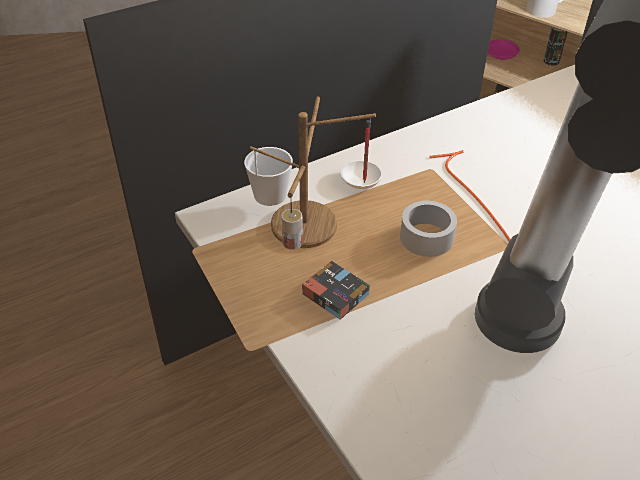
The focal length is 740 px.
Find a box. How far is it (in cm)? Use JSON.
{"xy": [335, 289], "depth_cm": 123.0}
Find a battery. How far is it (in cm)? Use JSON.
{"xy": [292, 229], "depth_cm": 117.7}
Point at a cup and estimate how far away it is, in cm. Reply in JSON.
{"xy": [272, 185], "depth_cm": 132.4}
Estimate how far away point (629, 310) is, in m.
1.24
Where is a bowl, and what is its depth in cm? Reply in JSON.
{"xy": [355, 174], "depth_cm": 148.2}
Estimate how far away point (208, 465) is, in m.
1.97
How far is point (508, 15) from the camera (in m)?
2.56
